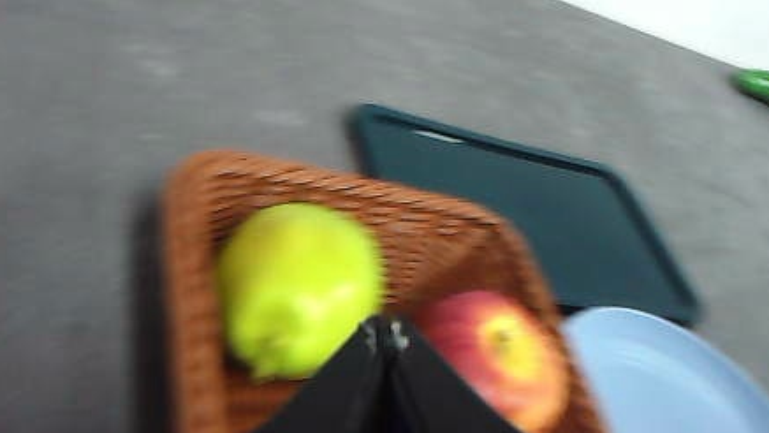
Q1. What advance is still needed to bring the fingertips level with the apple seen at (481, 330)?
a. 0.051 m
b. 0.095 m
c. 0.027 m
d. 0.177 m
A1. d

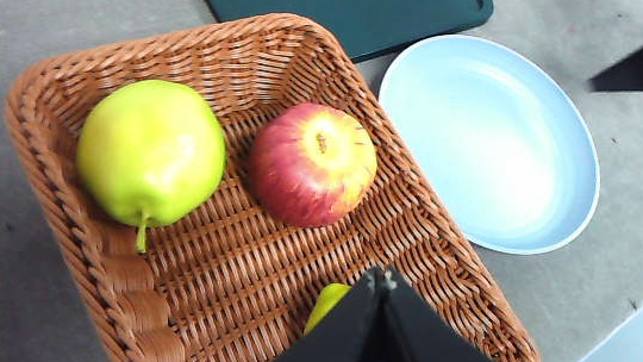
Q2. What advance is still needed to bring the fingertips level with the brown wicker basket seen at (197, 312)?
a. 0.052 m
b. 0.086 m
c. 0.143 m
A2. c

